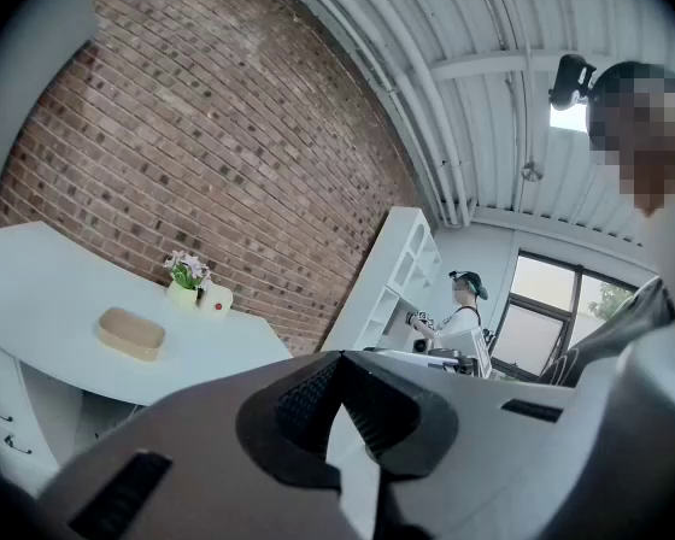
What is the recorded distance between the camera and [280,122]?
745 mm

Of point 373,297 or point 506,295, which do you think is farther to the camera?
point 506,295

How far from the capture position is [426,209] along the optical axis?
1.996 m

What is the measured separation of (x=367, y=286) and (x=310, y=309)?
42.9cm

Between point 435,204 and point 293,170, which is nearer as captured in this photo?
point 293,170

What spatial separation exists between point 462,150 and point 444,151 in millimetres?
366

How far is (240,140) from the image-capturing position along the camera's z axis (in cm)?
66.7

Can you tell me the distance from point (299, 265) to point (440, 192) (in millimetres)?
1829

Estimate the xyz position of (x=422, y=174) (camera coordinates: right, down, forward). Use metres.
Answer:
(0.908, -1.025, 1.688)

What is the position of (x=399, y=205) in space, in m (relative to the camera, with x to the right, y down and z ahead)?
(0.587, -0.610, 1.604)

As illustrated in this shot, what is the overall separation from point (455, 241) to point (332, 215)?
1.843 metres

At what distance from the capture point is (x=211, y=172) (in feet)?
2.105

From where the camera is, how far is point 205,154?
59.8 centimetres

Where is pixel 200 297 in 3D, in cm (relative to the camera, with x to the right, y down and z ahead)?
(-57.9, 11.9, 67.0)

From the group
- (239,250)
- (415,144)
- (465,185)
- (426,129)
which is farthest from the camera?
(465,185)

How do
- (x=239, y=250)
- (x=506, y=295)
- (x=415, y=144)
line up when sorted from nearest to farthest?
1. (x=239, y=250)
2. (x=415, y=144)
3. (x=506, y=295)

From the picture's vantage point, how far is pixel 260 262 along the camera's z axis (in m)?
0.919

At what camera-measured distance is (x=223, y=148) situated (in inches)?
25.07

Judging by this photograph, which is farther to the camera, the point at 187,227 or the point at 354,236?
the point at 354,236

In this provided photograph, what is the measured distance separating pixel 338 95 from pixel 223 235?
1090mm

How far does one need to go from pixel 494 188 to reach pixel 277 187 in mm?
2408

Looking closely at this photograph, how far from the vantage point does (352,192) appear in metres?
1.190

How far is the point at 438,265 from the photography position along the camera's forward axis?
1.855 m
